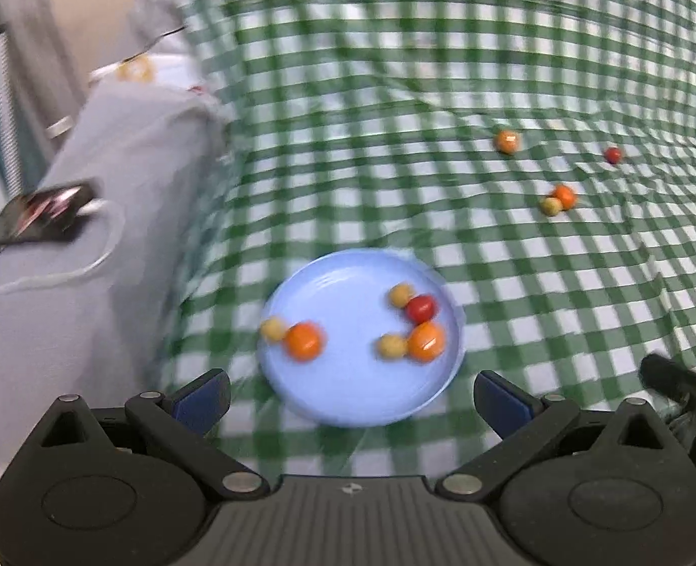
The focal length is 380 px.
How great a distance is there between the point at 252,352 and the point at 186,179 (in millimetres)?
246

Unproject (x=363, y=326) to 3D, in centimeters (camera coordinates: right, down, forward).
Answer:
(1.5, 4.4, 38.5)

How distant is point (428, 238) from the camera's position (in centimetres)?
46.1

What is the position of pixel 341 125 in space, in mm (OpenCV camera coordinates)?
(-11, -268, 602)

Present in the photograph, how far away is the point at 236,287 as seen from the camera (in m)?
0.41

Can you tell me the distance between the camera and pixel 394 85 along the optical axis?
584 millimetres

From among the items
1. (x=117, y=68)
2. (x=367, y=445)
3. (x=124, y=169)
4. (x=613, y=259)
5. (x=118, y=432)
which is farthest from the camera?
(x=117, y=68)

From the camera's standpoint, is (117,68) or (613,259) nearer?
(613,259)

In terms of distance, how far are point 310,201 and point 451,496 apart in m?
0.48

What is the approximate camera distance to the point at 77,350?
245mm

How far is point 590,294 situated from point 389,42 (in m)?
0.51

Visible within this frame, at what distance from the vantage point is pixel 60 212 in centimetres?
27.7

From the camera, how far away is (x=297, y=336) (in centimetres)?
35.0

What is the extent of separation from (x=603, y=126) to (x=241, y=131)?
0.69m

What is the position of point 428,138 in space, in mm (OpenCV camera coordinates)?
(133, -241, 587)

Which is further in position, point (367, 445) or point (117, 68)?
point (117, 68)

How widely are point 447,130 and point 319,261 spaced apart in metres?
0.36

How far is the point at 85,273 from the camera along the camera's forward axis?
0.27 metres

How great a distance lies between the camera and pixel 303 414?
0.34m

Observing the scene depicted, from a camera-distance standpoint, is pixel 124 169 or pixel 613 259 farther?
pixel 613 259

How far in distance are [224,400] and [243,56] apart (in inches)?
23.94

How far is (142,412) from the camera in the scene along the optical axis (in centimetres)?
8.1

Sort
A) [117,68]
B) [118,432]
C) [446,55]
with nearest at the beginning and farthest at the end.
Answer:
[118,432] → [117,68] → [446,55]
